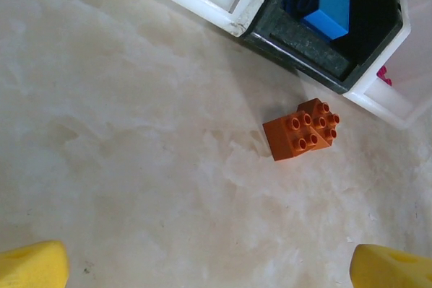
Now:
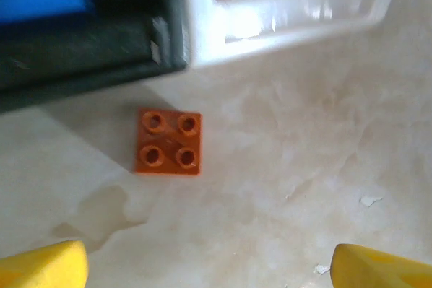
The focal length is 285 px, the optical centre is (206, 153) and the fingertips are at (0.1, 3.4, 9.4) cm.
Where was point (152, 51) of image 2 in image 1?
[345, 78]
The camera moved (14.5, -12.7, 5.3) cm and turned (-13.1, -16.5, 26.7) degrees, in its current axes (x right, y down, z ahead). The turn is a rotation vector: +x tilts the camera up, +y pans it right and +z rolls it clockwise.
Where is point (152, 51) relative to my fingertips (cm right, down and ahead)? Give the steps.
In image 1: (345, 78)
Lens distortion: small
With the camera's turn undone = (345, 78) rotated by (13.1, 16.5, -26.7) degrees = (404, -121)
Disparity in x = 404 - 152 = 252 px
Pixels from centre = 404 - 206 = 198 px
Depth = (focal length * move right - pixels from centre * move ahead) / disparity = (285 * 14.5 - 198 * 5.3) / 252 = (4132.5 - 1049.4) / 252 = 3083.1 / 252 = 12.2 cm
Right of the camera = (x - centre x) * depth / focal length = (152 - 206) * 12.2 / 285 = -2.3 cm
Down from the camera = (y - centre y) * depth / focal length = (51 - 153) * 12.2 / 285 = -4.4 cm
From the fingertips = (right, down, depth) - fingertips = (-2.3, -4.4, 12.2) - (0.1, 3.4, 9.4) = (-2.4, -7.8, 2.8) cm
If I closed now, would that point be between the fingertips? no
